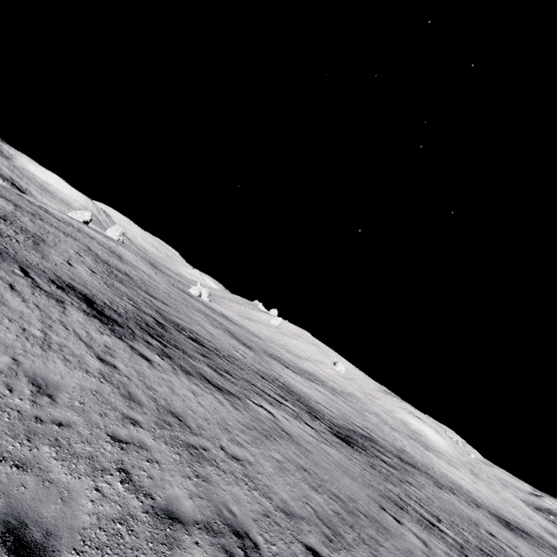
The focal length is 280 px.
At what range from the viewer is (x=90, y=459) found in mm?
5648

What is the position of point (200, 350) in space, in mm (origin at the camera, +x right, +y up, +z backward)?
(-5935, -5470, -21219)

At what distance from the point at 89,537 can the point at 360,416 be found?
4603cm

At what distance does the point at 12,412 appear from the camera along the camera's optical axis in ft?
18.3

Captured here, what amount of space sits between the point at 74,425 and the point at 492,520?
41.6m

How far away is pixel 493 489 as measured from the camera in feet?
193

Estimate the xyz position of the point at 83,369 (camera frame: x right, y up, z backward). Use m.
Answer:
(-6.07, -2.82, -8.65)

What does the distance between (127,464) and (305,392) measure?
3039cm

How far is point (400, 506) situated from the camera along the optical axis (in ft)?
49.1

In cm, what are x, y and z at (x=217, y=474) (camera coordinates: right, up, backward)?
(-171, -546, -775)

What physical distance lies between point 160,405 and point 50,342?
4.06m

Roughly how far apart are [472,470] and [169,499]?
275 feet

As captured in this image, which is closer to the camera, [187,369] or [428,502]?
[187,369]

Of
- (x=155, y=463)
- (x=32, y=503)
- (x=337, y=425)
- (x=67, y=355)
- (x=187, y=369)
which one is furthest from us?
(x=337, y=425)

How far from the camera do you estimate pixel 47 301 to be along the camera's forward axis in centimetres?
1198

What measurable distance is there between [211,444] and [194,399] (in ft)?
9.85

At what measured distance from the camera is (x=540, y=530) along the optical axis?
49188mm

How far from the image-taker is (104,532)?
14.7ft

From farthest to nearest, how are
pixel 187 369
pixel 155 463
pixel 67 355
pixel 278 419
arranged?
pixel 278 419 → pixel 187 369 → pixel 67 355 → pixel 155 463

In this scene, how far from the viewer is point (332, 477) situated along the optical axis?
12.9 meters

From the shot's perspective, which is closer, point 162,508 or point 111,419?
point 162,508

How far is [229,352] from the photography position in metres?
28.5

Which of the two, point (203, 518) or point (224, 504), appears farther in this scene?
point (224, 504)
